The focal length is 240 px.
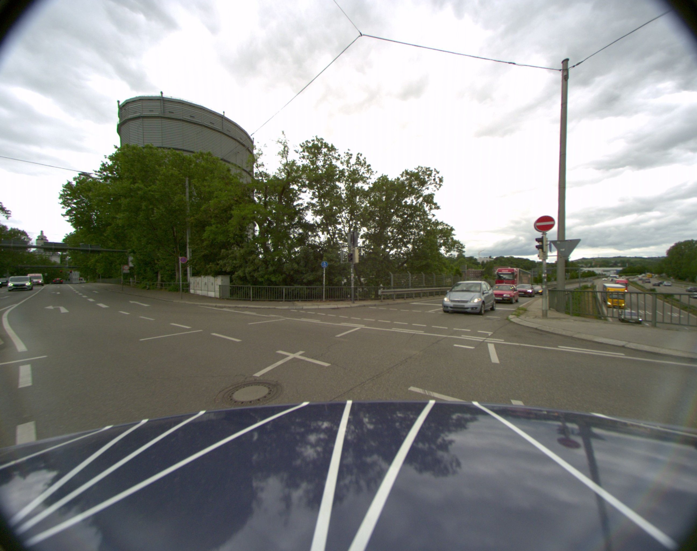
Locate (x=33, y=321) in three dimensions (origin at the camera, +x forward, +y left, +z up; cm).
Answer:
(1003, 1298, -178)

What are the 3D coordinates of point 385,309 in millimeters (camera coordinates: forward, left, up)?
(14490, -2095, -1831)

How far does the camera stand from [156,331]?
803cm

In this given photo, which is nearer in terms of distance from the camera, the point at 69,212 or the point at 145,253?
the point at 145,253

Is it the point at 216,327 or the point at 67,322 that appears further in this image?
the point at 67,322

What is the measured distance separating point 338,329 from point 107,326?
8.41 metres

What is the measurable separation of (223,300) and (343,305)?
27.8 feet

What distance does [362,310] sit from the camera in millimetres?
13876

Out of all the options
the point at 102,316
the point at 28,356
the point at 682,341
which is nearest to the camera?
the point at 28,356

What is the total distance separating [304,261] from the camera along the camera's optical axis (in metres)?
16.7

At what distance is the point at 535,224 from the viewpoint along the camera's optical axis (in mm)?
9442

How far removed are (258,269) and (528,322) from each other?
1489 centimetres

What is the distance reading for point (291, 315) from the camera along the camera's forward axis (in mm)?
11850

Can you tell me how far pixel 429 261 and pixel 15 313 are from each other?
2765cm

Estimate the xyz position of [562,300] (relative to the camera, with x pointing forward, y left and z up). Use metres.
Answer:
(10.32, -8.95, -0.95)

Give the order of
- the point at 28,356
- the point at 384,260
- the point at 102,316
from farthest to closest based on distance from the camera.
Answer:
the point at 384,260, the point at 102,316, the point at 28,356

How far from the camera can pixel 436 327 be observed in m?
8.57

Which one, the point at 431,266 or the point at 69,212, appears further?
the point at 69,212

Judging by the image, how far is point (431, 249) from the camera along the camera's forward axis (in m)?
26.0

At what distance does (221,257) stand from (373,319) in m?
13.8

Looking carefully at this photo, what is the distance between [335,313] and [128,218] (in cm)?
1897

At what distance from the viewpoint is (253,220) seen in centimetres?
1816

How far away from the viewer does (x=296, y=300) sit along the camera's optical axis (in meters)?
17.0
